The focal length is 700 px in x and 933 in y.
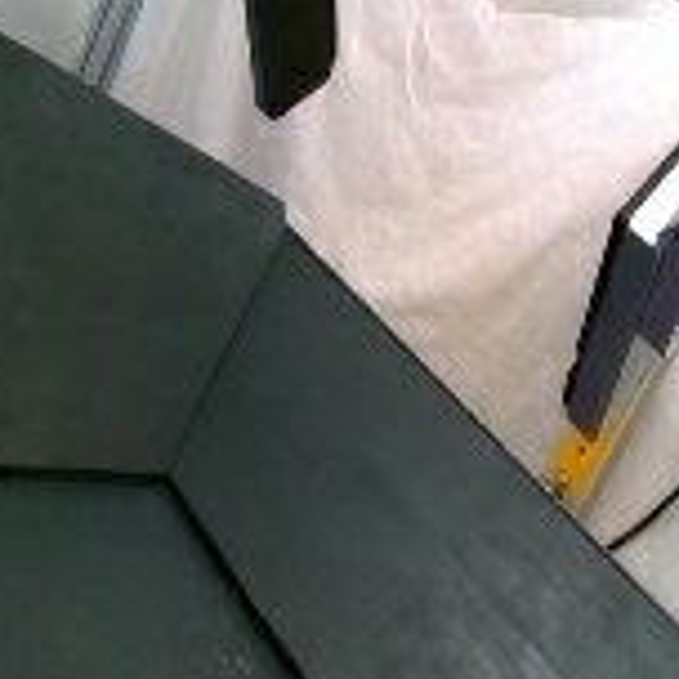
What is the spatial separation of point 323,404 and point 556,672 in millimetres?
228

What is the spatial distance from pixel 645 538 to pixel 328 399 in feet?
0.89

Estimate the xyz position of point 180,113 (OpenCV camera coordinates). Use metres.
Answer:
(-0.208, -0.223, 0.942)

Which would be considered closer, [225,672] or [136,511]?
[225,672]

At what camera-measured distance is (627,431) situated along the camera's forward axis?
0.57 meters

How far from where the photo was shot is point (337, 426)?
544mm

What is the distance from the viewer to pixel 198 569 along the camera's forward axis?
0.48 metres

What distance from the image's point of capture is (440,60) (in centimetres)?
73.1

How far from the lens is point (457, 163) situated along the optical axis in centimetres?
69.4

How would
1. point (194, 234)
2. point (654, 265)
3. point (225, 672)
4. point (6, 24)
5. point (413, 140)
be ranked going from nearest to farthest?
point (654, 265)
point (225, 672)
point (194, 234)
point (413, 140)
point (6, 24)

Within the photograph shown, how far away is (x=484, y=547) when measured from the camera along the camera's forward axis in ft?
1.58

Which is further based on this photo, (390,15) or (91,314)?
(390,15)

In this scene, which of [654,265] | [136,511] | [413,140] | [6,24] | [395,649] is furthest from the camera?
[6,24]

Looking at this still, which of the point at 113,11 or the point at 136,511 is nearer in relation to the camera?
the point at 136,511

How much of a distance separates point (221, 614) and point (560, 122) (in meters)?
0.44

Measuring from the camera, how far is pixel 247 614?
474 millimetres

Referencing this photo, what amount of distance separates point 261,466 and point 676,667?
0.993 ft

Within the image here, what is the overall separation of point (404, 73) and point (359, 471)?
0.37 meters

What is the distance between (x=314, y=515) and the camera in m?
0.50

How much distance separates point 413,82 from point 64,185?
0.39 m

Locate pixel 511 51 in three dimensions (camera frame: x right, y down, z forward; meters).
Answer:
(0.172, -0.216, 0.691)

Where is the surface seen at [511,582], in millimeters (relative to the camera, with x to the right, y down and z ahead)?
(117, 124, 468)

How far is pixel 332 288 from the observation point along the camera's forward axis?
2.058 feet
